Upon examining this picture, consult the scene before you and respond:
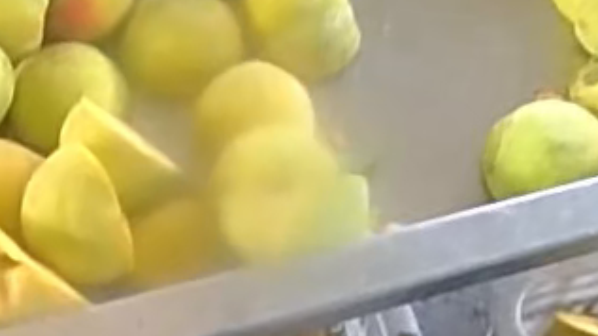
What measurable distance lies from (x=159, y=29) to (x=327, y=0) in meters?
0.084

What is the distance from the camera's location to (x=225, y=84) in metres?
0.502

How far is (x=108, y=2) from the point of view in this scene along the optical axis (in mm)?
516

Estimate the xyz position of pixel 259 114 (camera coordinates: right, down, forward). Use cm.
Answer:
(-1.8, -2.5, 48.5)

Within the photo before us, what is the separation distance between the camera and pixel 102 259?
17.12 inches

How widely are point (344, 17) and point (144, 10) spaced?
0.327 ft

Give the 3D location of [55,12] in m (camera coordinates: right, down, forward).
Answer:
(-0.117, -0.075, 0.508)

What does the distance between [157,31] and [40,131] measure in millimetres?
77

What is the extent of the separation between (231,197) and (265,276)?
0.049 metres

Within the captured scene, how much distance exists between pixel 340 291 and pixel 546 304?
0.263 meters

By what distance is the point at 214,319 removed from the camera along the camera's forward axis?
0.415m

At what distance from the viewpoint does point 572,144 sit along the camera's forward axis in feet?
1.582

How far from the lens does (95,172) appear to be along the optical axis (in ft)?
1.414

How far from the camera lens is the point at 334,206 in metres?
0.455

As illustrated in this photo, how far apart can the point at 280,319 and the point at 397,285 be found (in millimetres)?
48

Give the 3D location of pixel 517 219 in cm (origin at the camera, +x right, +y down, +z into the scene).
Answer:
(9.1, 2.1, 44.4)

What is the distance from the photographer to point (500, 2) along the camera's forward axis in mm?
593

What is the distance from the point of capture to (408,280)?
16.72 inches
